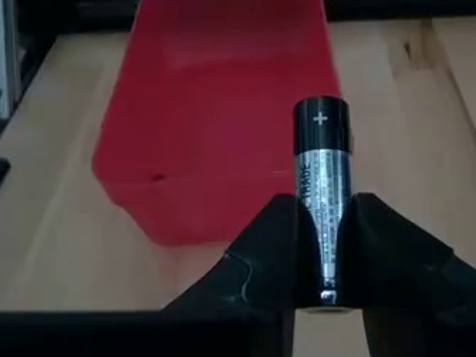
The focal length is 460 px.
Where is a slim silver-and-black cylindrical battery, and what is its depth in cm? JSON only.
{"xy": [321, 111], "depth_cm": 11.4}
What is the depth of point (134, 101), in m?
0.285
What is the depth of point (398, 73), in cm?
35.7
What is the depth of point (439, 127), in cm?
31.5
